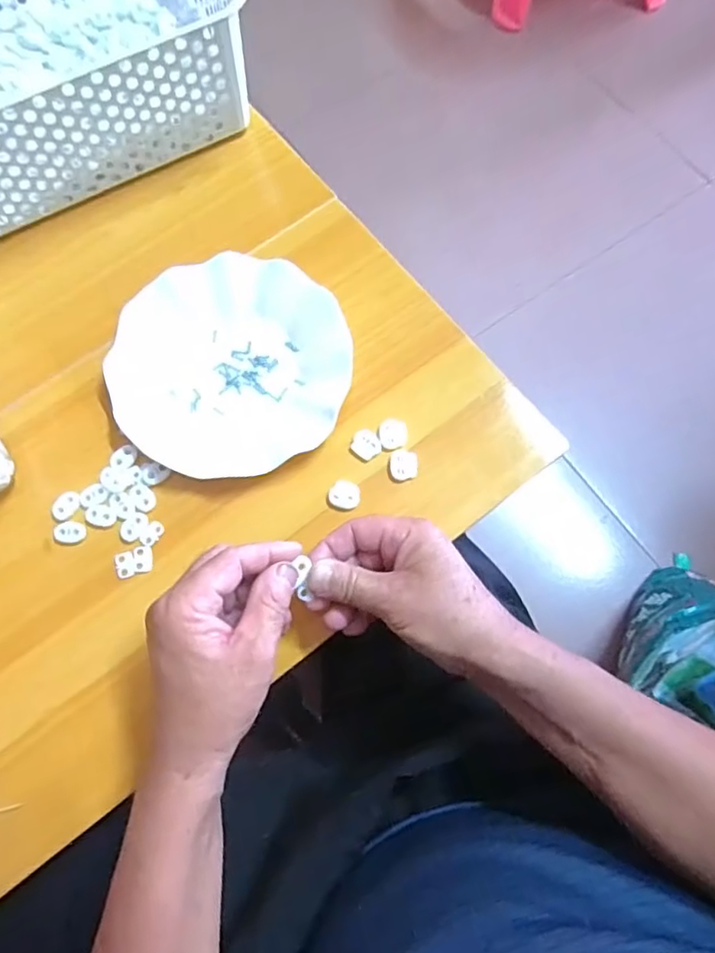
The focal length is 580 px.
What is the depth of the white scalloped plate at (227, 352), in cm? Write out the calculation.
Edges: (102, 363), (354, 361)
Actual size ≈ 19.7 cm
Size in pixels = √((354 − 102)² + (363 − 361)²) = 252 px
Depth = focal length × actual size / size in pixels = 580 × 19.7 / 252 = 45.3 cm
